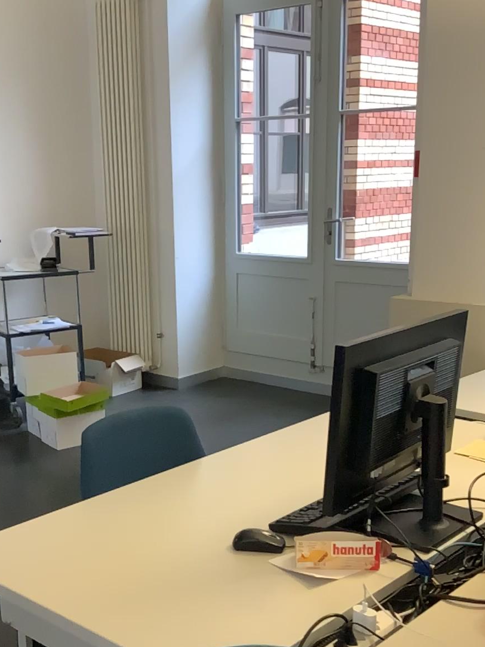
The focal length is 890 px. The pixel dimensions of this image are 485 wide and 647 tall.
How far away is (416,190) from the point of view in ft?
12.4

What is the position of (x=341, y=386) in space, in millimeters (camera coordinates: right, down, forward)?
(199, 128, 1791)

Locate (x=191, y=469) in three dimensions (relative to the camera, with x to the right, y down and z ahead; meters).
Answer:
(-0.14, 0.39, 2.35)

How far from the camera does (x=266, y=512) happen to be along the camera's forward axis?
81.5 inches

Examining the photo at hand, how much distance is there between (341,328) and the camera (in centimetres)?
501

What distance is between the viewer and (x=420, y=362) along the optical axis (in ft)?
6.23

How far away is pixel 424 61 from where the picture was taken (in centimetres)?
366

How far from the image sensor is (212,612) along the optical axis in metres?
1.59

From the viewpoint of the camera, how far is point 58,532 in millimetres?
1923

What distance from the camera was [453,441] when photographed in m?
2.56

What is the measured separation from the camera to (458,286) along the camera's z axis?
368cm

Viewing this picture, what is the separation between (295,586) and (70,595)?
0.43m

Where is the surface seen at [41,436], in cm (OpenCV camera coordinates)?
(-112, 63, 491)
